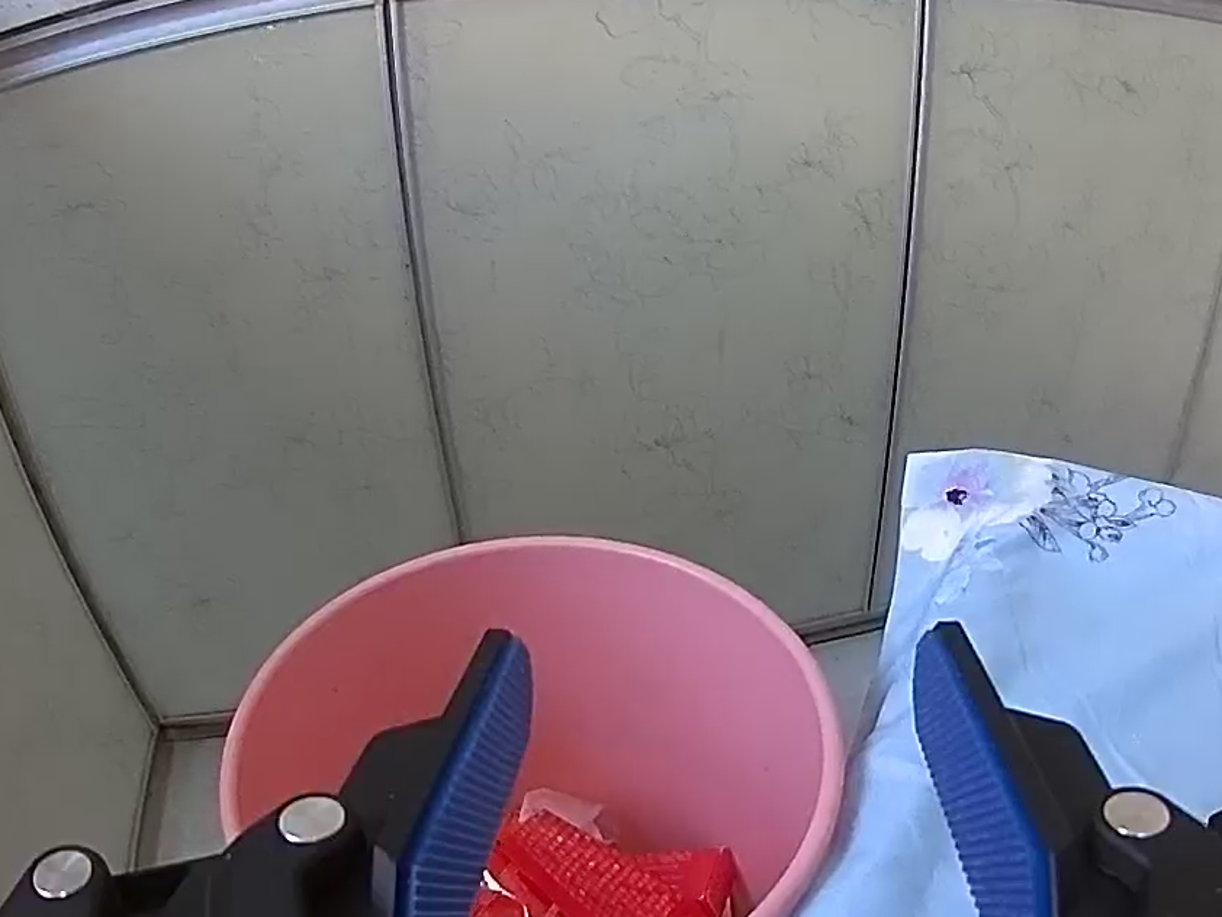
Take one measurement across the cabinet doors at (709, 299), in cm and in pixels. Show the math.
Real span ≈ 38.0 cm
Edge pixels: (431, 299), (899, 299)
Apparent span = 899 - 431 = 468 px
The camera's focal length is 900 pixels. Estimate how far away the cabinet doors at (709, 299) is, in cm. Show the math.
Distance = focal length × real span / apparent span = 900 × 38.0 / 468 = 73.1 cm
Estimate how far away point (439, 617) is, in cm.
37.4
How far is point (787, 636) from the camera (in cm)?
33.2
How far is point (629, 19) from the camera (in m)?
0.572
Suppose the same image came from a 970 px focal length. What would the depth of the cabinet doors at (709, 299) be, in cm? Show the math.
Distance = focal length × real span / apparent span = 970 × 38.0 / 468 = 78.8 cm
